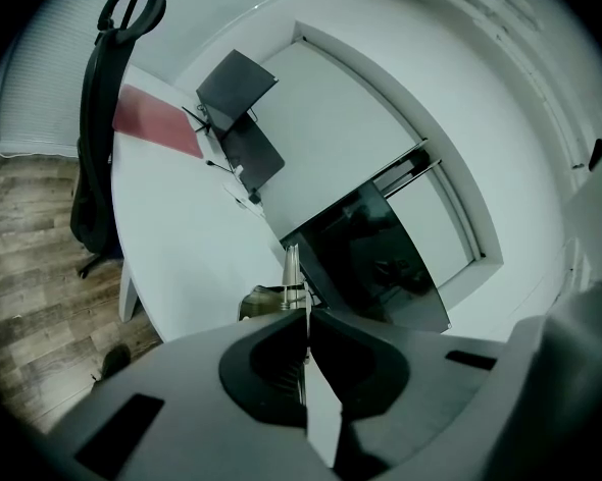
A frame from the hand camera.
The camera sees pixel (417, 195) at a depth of 74.8 centimeters.
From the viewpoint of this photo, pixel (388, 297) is 45.3 centimeters away.
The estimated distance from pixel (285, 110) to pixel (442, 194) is 112.2 centimeters.
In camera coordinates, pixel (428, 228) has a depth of 75.9 centimeters.
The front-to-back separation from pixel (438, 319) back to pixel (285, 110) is 41.8 centimeters.
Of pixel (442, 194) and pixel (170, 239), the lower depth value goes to pixel (170, 239).
